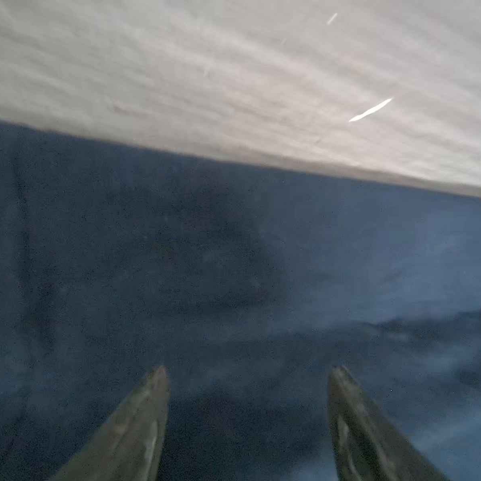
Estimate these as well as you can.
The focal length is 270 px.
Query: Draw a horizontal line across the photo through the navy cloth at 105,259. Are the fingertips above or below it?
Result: The fingertips appear below the navy cloth at 105,259 in the photo.
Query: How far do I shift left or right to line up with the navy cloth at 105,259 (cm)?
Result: 5.3 cm to the left, more or less.
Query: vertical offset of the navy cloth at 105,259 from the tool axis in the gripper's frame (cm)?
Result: Go 3.0 cm up.
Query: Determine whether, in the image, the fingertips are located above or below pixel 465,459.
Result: The fingertips appear above pixel 465,459 in the image.
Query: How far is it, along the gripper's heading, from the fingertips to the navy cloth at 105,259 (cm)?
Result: The navy cloth at 105,259: 3.2 cm.
